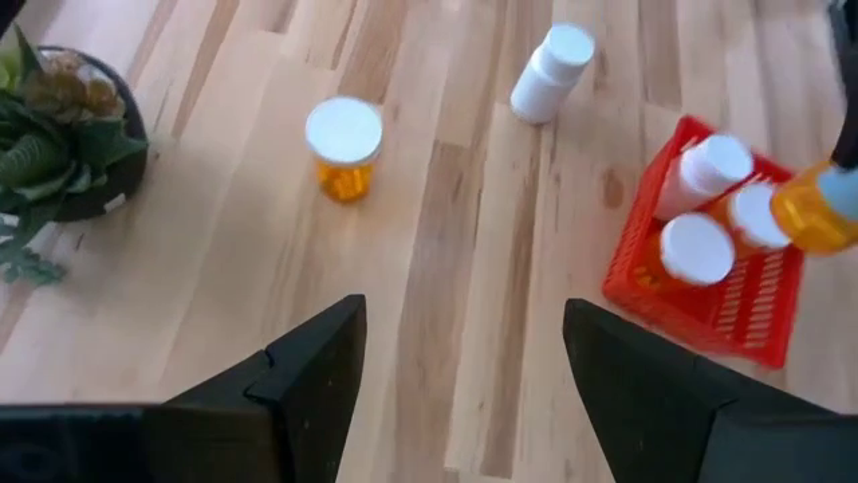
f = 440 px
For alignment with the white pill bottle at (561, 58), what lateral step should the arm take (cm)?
right by 7.8
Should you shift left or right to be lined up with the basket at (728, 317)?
right
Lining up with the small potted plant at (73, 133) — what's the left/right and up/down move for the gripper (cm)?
left by 19.5, up by 3.4
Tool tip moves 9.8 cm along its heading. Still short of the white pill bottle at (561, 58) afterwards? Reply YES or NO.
YES
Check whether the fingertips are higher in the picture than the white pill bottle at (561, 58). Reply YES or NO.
NO
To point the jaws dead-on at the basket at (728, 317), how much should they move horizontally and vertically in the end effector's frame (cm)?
right by 20.6, down by 10.1
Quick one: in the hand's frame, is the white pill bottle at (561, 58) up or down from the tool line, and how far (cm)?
up by 7.5
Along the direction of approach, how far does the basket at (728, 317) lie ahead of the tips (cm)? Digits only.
18.3
